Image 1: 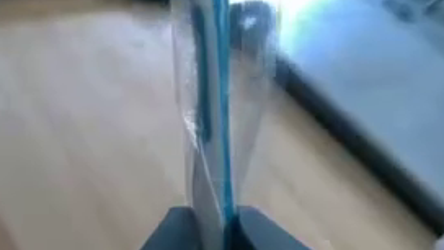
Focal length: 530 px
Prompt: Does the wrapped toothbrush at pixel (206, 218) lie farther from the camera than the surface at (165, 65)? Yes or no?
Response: No.

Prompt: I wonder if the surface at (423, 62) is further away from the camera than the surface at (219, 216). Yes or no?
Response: Yes.

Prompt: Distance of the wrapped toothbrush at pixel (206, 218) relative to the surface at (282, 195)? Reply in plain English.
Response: They're about 35.9 cm apart.

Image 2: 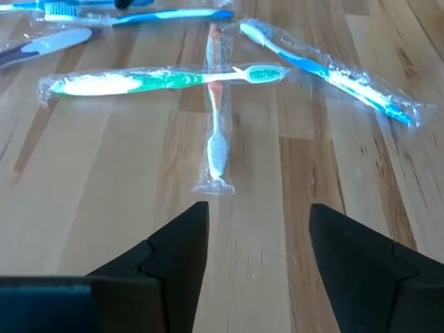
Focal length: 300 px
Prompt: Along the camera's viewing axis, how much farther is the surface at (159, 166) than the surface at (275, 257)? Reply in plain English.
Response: The surface at (159, 166) is 3.2 cm farther back.

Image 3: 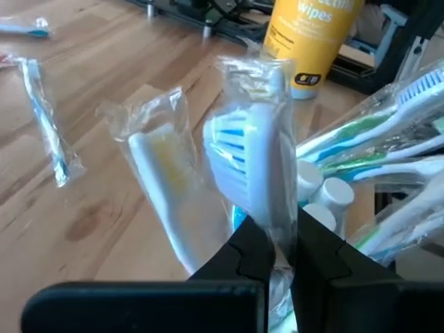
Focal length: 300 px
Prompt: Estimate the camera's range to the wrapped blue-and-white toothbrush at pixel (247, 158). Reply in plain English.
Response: The wrapped blue-and-white toothbrush at pixel (247, 158) sits about 8.2 cm away.

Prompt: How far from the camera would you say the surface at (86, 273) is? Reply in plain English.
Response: Roughly 22.8 cm from the viewpoint.

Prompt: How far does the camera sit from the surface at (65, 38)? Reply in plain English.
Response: About 43.3 cm.

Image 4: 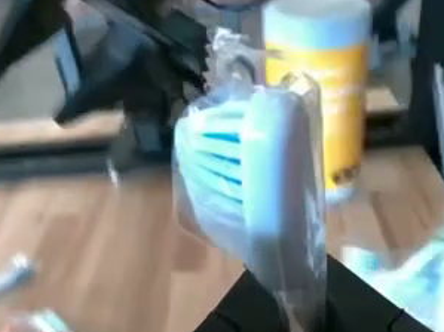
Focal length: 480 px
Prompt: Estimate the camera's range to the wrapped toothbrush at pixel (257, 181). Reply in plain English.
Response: Its depth is about 7.9 cm.

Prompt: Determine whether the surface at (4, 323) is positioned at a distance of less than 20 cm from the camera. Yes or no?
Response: No.

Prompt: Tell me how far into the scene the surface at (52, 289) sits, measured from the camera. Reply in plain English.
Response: 49.6 cm.

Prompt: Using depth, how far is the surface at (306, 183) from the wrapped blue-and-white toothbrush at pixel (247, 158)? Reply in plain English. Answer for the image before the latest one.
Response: Approximately 12.1 cm.

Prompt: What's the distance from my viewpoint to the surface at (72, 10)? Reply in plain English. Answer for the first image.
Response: Roughly 56.4 cm.

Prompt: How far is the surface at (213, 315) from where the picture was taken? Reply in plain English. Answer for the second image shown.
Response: Estimated at 16.6 cm.

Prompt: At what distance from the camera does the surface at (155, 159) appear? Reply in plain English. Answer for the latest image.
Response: Close to 66.1 cm.

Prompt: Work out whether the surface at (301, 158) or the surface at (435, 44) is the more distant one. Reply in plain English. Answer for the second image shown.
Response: That's the surface at (435, 44).

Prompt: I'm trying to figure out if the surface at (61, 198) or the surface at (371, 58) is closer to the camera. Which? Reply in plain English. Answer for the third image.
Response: The surface at (61, 198), it seems.

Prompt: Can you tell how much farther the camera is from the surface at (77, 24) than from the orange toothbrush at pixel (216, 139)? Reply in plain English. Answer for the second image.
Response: The surface at (77, 24) is farther by 7.9 cm.

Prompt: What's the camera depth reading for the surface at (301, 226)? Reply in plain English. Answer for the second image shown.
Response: Somewhere near 19.8 cm.

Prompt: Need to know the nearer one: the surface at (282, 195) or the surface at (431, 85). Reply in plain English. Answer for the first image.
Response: The surface at (282, 195) is closest.

